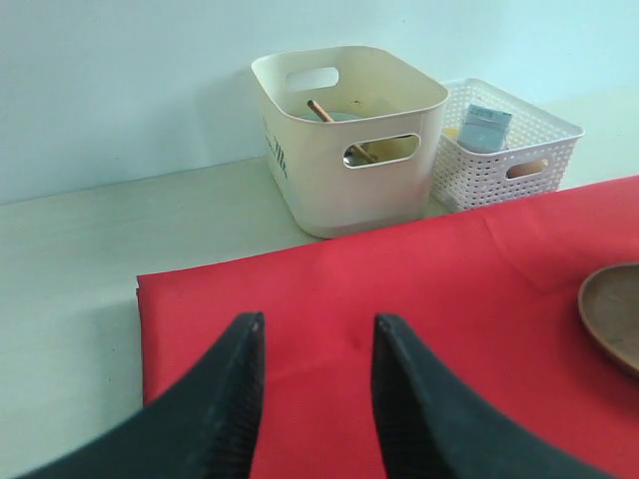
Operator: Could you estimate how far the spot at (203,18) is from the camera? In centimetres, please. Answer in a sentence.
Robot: The distance between the lens and the spot at (203,18) is 58.4 cm.
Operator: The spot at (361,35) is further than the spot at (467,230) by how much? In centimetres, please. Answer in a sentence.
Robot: Subtracting the depth of the spot at (467,230) from that of the spot at (361,35) gives 15.2 cm.
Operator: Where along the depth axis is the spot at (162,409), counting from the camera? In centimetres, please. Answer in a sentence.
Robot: The range from the camera to the spot at (162,409) is 7.5 cm.
